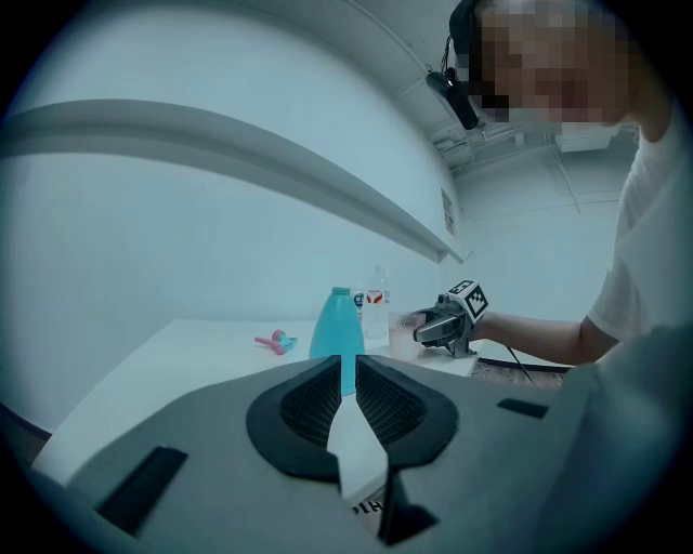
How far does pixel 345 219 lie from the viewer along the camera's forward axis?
0.898m

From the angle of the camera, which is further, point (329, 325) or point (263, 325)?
point (263, 325)

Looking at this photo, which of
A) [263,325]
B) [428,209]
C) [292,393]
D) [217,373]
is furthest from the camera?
[428,209]

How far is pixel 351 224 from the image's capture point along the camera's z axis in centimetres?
92.2

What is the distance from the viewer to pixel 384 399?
75mm

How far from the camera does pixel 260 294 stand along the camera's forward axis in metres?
0.599

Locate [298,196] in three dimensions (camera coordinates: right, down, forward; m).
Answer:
(-0.242, -0.386, 0.715)

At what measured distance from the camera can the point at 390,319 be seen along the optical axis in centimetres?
33.3

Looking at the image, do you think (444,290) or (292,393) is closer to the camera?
(292,393)

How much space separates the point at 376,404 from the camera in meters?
0.082

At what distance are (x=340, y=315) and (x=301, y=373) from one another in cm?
13.4

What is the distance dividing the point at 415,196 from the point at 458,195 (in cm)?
171.2

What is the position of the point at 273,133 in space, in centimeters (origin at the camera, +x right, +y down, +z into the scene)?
(-29.7, -56.5, 48.3)

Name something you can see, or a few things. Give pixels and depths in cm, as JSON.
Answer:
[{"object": "container", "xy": [338, 321], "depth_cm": 20.9}]

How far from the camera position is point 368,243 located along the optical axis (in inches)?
39.77

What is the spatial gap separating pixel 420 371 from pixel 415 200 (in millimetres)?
1333

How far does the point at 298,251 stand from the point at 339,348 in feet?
1.952

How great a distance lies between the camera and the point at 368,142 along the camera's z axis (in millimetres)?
840
